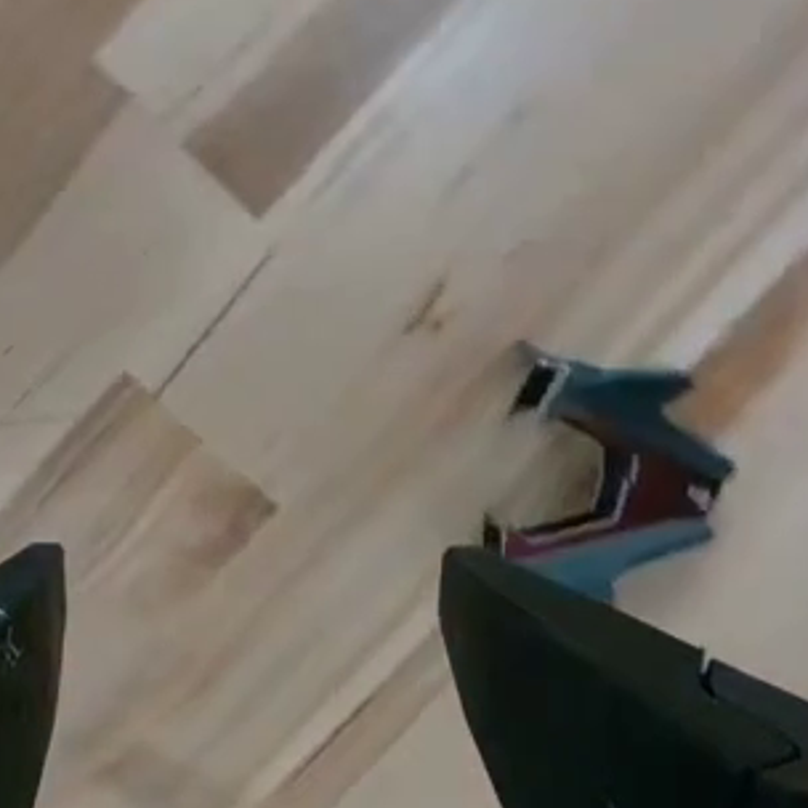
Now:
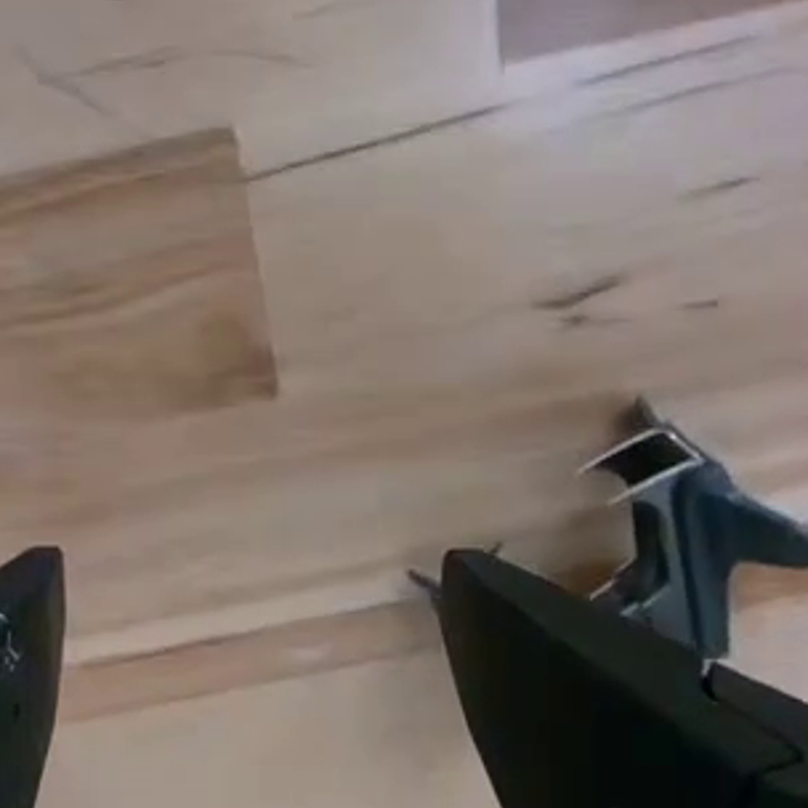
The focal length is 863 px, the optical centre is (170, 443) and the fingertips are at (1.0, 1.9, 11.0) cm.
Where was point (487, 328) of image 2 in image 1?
[383, 369]
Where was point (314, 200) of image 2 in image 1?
[208, 376]
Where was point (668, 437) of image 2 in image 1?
[540, 364]
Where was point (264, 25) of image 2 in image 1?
[98, 313]
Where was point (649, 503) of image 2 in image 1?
[567, 415]
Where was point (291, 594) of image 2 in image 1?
[387, 639]
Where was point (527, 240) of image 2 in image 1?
[362, 300]
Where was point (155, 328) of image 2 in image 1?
[166, 524]
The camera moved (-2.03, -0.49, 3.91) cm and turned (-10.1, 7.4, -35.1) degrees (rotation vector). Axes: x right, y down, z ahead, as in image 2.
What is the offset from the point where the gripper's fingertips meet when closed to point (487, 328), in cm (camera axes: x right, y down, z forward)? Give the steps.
Same point in image 1: (383, 369)
Lens distortion: small
With the camera's turn undone = (383, 369) rotated by (10.1, -7.4, 35.1) degrees = (326, 329)
Parallax in x = 326 - 487 = -161 px
Pixels from centre = 326 - 170 = 156 px
Depth = (focal length · move right - pixels from centre · move ahead) / parallax = (863 · (-2.03) - 156 · 3.91) / (-161) = (-1751.89 - 609.96) / (-161) = -2361.85 / (-161) = 14.7 cm
Right of the camera = (x - centre x) · depth / focal length = (487 - 170) · 14.7 / 863 = 5.4 cm
Down from the camera = (y - centre y) · depth / focal length = (328 - 443) · 14.7 / 863 = -2.0 cm
From the fingertips = (right, down, depth) - fingertips = (5.4, -2.0, 14.7) - (1.0, 1.9, 11.0) = (4.4, -3.9, 3.7) cm
If I closed now, would that point be between the fingertips? no
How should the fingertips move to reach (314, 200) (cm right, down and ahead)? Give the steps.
Same point in image 1: (208, 376)
Lens distortion: small
With the camera's turn undone = (208, 376) rotated by (10.1, -7.4, 35.1) degrees = (181, 230)
Parallax in x = 181 - 314 = -133 px
Pixels from centre = 181 - 170 = 11 px
Depth = (focal length · move right - pixels from centre · move ahead) / parallax = (863 · (-2.03) - 11 · 3.91) / (-133) = (-1751.89 - 43.01) / (-133) = -1794.9 / (-133) = 13.5 cm
Right of the camera = (x - centre x) · depth / focal length = (314 - 170) · 13.5 / 863 = 2.3 cm
Down from the camera = (y - centre y) · depth / focal length = (200 - 443) · 13.5 / 863 = -3.8 cm
From the fingertips = (right, down, depth) - fingertips = (2.3, -3.8, 13.5) - (1.0, 1.9, 11.0) = (1.3, -5.7, 2.5) cm
If I closed now, would that point be between the fingertips? no
